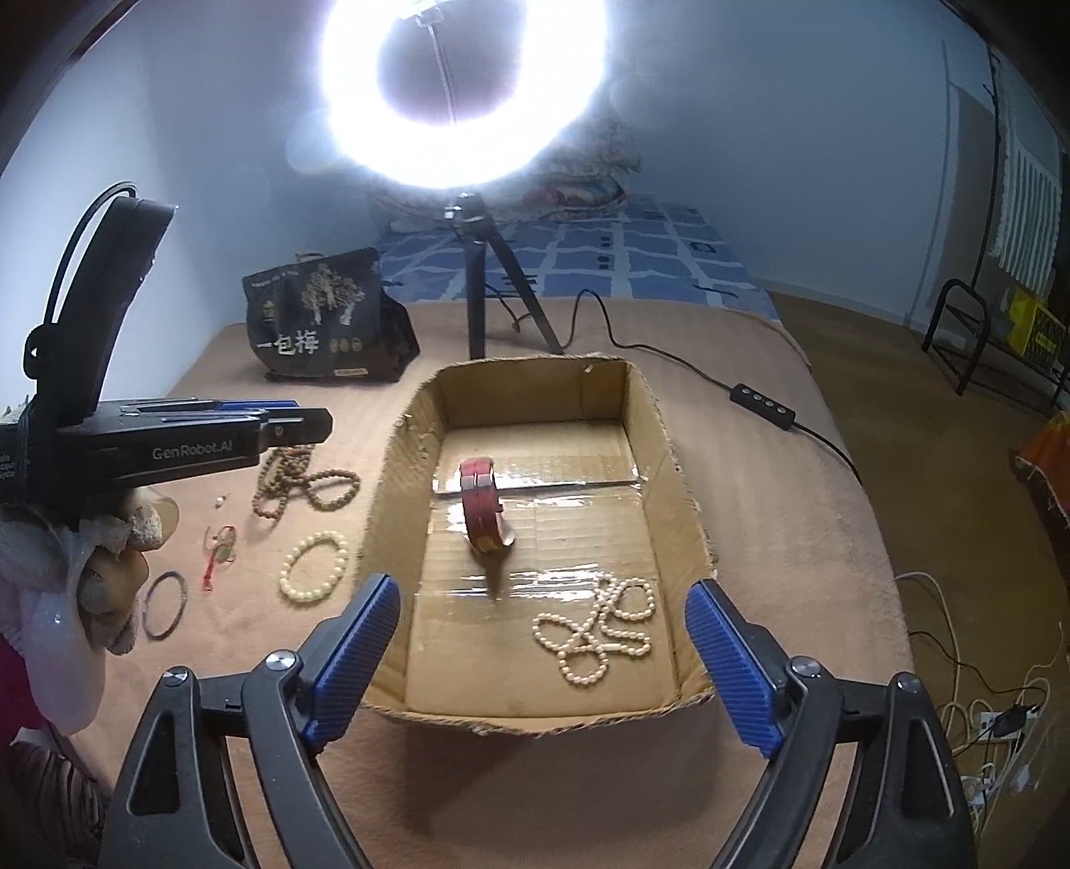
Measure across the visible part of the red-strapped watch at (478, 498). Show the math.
Real span ≈ 6.4 cm
Endpoints: (469, 458), (493, 556)
Span in pixels = √((493 − 469)² + (556 − 458)²) = 101 px
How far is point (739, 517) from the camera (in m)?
0.280
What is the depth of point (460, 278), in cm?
69.8
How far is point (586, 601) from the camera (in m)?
0.239
